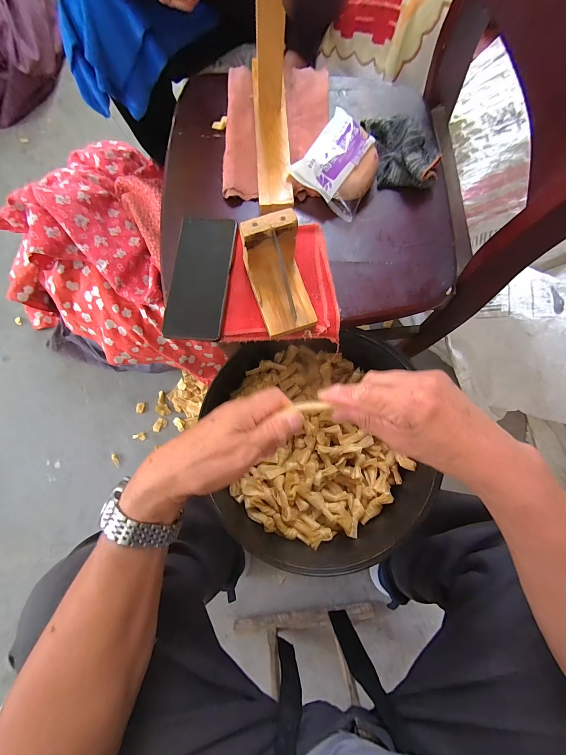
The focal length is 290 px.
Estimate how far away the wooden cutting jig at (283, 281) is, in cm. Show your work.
Endpoints: (266, 214), (290, 334)
Real span ≈ 13.7 cm
Span in the image = √((290 − 266)² + (334 − 214)²) = 122 px
Depth = focal length × real span ÷ span in the image = 290 × 13.7 ÷ 122 = 32.6 cm
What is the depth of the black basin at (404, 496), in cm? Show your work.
Endpoints: (343, 330), (343, 575)
Real span ≈ 36.5 cm
Span in the image = 575 − 330 = 245 px
Depth = focal length × real span ÷ span in the image = 290 × 36.5 ÷ 245 = 43.2 cm
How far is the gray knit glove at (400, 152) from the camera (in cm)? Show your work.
Endpoints: (360, 122), (429, 186)
Real span ≈ 12.9 cm
Span in the image = √((429 − 360)² + (186 − 122)²) = 94 px
Depth = focal length × real span ÷ span in the image = 290 × 12.9 ÷ 94 = 39.8 cm
